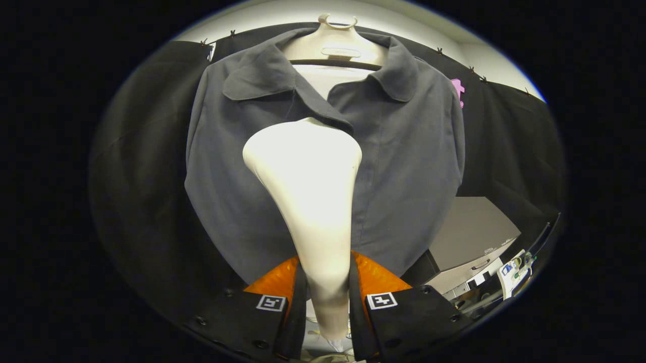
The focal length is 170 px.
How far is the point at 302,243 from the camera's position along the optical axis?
0.347 feet

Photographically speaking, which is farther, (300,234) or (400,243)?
(400,243)

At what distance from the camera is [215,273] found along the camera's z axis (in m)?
0.722

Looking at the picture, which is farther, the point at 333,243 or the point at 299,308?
the point at 333,243

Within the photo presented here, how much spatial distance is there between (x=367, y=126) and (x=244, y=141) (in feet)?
0.535

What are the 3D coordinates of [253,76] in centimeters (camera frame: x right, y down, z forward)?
(-9.8, -16.8, 15.0)

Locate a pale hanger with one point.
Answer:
(336, 43)

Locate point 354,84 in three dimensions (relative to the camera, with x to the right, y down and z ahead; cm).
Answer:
(3.3, -15.2, 16.9)

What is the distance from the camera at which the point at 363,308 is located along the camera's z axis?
6.1cm

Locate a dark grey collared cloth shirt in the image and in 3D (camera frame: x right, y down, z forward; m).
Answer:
(404, 167), at (0.113, -0.036, 0.226)

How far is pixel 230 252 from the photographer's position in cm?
24.7

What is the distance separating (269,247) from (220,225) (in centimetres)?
9.6

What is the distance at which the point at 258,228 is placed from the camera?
236mm

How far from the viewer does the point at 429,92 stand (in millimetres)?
182

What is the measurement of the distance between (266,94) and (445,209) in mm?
380

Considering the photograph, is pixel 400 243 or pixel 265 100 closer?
pixel 265 100

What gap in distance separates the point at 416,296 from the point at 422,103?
26.9 cm

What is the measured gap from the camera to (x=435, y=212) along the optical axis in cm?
26.6

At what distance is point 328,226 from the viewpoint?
0.103 meters
